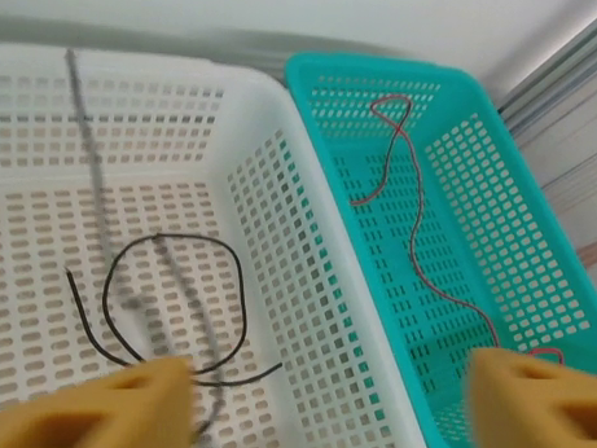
Q: Where does the white basket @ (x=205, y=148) sit, left or right, with respect to the gripper?
A: left
Q: Moving forward 80 centimetres along where it's aimed, does the hand stay short of the white basket?
A: no
